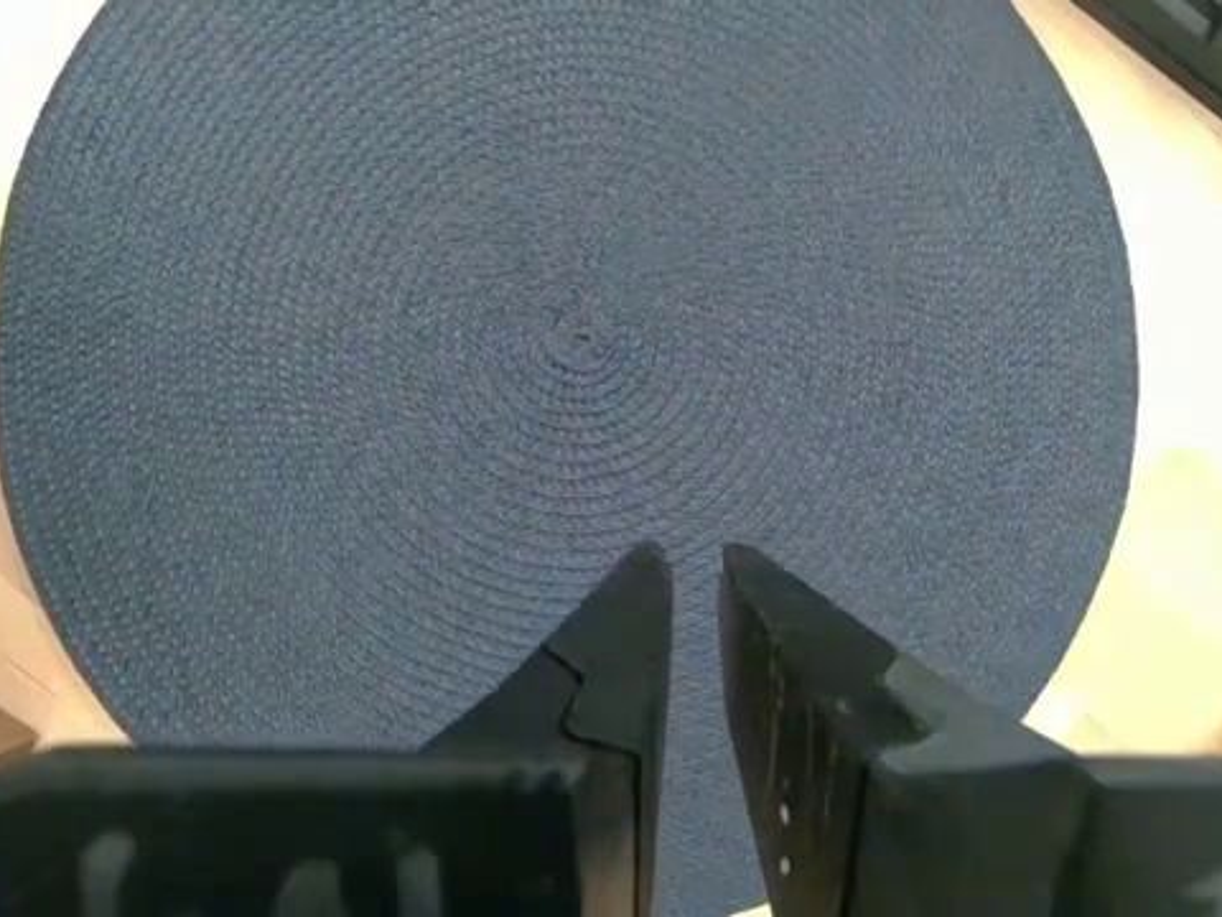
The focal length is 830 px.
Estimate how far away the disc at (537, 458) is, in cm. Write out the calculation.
True span ≈ 36.9 cm
Endpoints: (1, 458), (1129, 458)
Span in pixels = 1129 - 1 = 1128 px
Distance = focal length × true span / span in pixels = 830 × 36.9 / 1128 = 27.2 cm
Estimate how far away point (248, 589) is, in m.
0.262
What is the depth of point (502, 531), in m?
0.266
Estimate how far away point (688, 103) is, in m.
0.277
